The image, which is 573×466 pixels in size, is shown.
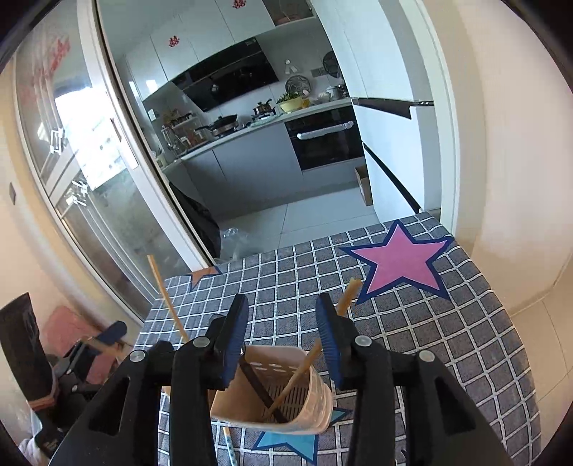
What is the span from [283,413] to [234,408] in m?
0.08

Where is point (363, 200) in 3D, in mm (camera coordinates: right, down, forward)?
(657, -353, 1630)

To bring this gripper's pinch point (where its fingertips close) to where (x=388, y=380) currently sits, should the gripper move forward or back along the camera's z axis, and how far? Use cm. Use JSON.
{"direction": "back", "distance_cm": 7.2}

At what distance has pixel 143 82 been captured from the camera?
4.808ft

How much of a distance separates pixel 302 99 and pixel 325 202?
37.30 inches

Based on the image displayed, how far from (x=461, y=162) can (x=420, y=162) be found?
0.17 meters

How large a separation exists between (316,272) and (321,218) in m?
1.26

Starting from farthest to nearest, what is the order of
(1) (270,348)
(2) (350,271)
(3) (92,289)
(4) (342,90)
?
(4) (342,90), (3) (92,289), (2) (350,271), (1) (270,348)

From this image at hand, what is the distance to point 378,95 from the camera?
538 millimetres

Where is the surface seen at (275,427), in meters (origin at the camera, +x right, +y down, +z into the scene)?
(-0.004, 0.140, 0.127)

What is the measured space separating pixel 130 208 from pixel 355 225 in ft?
4.27

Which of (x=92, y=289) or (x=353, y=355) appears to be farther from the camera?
(x=92, y=289)

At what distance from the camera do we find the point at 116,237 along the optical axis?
593 mm

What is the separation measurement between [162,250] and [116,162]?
1.266 ft

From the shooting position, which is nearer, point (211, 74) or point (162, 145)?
point (211, 74)

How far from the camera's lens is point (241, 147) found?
173.4 cm

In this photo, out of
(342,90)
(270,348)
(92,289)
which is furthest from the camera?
(342,90)

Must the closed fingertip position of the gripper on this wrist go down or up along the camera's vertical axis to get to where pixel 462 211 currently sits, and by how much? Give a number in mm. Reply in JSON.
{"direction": "up", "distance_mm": 100}

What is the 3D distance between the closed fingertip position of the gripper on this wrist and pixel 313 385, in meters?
0.09

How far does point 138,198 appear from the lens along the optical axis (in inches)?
22.46

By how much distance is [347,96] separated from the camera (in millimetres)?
1554

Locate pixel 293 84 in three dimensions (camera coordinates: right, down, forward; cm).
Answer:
(13.2, -156.7, 173.7)

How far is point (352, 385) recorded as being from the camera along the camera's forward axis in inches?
2.67

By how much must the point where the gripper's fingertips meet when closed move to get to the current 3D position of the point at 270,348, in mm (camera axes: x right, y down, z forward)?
(-11, 62, 63)

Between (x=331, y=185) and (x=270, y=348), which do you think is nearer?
(x=270, y=348)

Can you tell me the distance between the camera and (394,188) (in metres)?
0.73

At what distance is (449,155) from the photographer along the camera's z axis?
278mm
